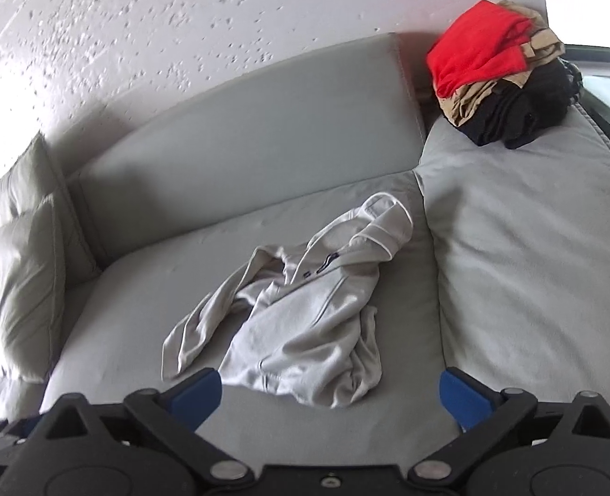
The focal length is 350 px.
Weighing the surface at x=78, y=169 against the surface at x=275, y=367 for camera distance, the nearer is the surface at x=275, y=367.
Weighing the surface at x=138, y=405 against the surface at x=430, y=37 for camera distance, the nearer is the surface at x=138, y=405.
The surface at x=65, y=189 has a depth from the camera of 80.7 cm.
